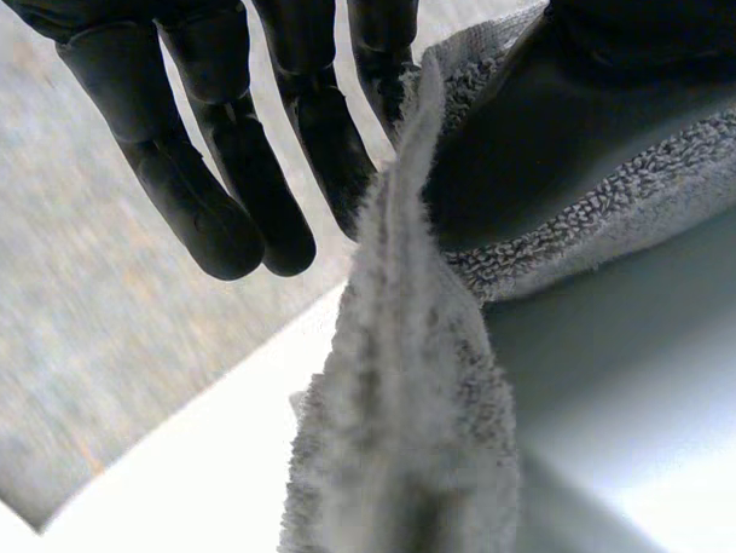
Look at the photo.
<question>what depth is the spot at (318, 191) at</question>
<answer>about 602 millimetres</answer>
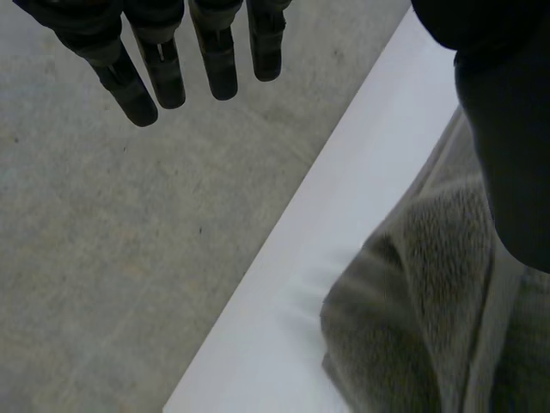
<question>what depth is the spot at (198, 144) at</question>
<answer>about 543 millimetres</answer>
